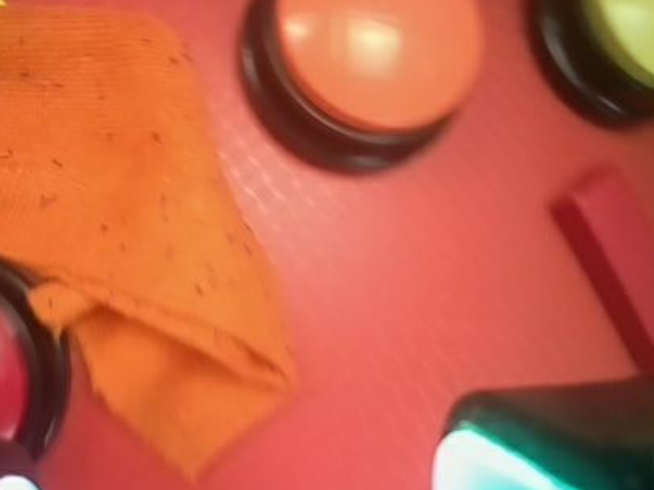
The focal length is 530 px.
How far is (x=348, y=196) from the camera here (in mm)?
208

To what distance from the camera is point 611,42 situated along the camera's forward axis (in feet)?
0.741

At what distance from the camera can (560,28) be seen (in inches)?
9.24

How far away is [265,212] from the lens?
7.77 inches

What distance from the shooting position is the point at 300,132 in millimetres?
196

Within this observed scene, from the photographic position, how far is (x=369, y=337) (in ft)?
0.672

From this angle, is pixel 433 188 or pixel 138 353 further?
pixel 433 188

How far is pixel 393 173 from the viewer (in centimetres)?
21.5

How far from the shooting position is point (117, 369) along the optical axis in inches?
6.41

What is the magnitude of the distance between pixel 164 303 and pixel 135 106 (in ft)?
0.220

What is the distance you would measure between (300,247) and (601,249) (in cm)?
12.6

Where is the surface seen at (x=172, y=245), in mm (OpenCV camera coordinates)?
(-44, 0, 150)

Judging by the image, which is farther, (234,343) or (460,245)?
(460,245)

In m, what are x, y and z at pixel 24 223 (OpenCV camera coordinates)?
(-0.095, -0.008, 0.156)

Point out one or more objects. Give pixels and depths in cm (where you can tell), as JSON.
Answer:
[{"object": "cloth", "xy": [109, 229]}, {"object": "orange button", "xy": [375, 29], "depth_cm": 18.3}]

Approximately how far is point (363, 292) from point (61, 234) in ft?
0.362

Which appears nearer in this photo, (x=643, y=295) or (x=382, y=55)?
(x=382, y=55)
